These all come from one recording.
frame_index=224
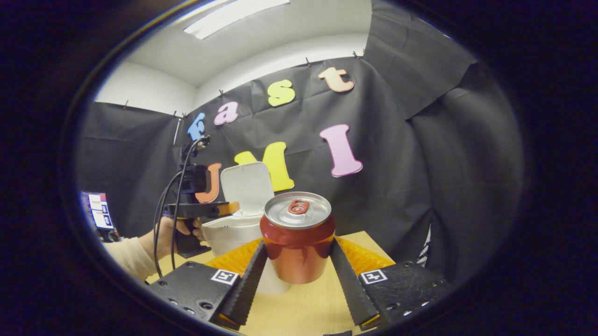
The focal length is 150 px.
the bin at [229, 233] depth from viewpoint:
29.3 cm
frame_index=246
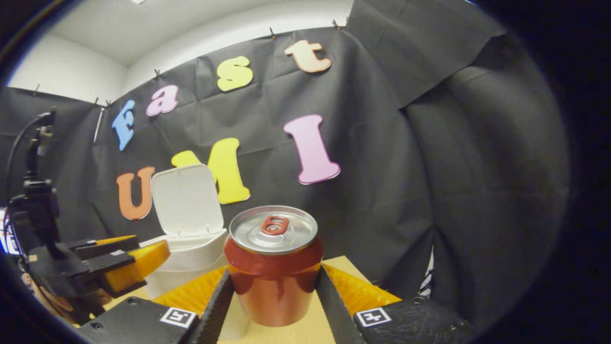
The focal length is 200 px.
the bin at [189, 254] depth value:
24.1 cm
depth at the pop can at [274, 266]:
9.2 cm
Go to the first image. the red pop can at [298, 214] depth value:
11.1 cm
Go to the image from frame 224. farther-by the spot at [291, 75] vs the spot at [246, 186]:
41.0 cm
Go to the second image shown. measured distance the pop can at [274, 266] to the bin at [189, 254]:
23.8 cm
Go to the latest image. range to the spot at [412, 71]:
57.9 cm
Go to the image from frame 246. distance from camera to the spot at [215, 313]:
6.9 cm
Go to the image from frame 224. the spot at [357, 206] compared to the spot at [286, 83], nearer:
the spot at [357, 206]
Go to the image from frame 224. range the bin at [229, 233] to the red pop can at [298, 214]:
27.6 cm
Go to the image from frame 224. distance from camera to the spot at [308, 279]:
11.7 cm
